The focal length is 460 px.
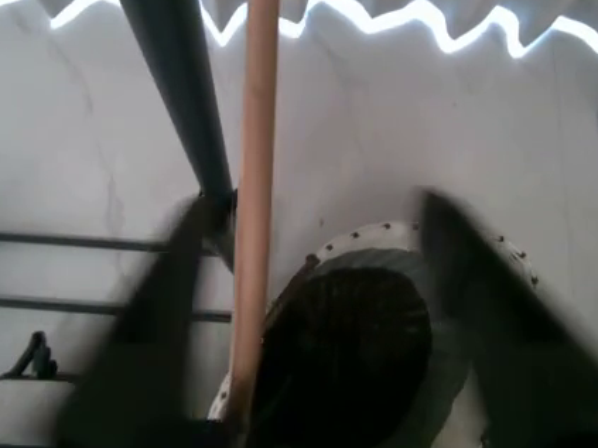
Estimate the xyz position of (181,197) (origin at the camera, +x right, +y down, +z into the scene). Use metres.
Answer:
(-0.270, -0.062, 1.041)

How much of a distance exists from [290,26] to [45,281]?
83.0 cm

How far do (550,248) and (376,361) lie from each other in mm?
519

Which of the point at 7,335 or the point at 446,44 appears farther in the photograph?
the point at 446,44

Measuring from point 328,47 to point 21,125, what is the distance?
759 mm

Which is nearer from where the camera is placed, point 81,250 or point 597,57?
point 81,250

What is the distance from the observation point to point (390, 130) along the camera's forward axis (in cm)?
111.1

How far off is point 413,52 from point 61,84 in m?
0.86

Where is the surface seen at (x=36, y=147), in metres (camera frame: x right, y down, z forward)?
(-0.613, -0.178, 1.030)

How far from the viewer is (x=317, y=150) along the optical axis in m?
1.09

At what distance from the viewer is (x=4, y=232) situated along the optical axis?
99.2 cm

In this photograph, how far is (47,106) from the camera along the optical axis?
104.4 centimetres

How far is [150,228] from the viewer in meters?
1.03

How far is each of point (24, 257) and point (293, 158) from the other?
0.65 metres

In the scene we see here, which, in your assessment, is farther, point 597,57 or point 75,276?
point 597,57

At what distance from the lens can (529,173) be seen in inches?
44.48

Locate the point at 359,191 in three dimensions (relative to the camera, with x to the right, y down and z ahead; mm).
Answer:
(142, -77, 1080)

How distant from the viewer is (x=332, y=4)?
112.5 centimetres

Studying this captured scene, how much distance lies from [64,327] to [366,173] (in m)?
0.76

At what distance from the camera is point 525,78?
45.62 inches

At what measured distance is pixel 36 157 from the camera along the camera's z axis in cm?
102.6
